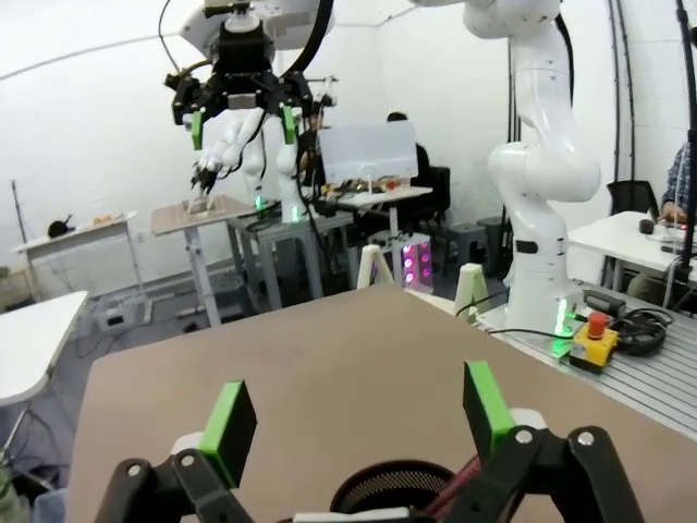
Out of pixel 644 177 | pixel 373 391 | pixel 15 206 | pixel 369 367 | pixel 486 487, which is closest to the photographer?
pixel 486 487

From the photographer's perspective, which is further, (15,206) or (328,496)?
(15,206)

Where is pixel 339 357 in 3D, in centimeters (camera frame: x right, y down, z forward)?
(-2.0, 12.5, 55.7)

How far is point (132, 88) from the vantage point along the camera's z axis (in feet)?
10.559

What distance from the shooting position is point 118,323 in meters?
3.160

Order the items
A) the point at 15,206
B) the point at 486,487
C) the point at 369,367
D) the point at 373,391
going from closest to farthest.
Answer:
1. the point at 486,487
2. the point at 373,391
3. the point at 369,367
4. the point at 15,206

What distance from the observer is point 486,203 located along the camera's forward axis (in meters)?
3.482

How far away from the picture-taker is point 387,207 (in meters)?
2.943

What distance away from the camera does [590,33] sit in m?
1.947

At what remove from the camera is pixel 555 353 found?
2.279 ft

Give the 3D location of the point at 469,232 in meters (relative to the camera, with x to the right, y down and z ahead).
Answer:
(0.935, -0.304, 3.077)

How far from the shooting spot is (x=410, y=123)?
2.507 m

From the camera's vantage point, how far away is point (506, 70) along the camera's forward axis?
2807 millimetres

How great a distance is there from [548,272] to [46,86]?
4.373 metres

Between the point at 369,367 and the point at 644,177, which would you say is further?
the point at 644,177

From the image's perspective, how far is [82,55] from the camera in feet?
9.327

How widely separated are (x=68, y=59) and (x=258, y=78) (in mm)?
4080

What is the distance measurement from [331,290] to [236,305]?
67.8 cm

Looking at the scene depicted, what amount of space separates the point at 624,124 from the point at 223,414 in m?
2.857

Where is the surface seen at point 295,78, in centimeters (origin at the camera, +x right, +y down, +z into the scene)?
(-6.6, -21.8, 41.1)

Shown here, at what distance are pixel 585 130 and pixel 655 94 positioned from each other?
587 mm

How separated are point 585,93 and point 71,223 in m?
4.549

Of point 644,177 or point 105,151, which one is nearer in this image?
point 644,177
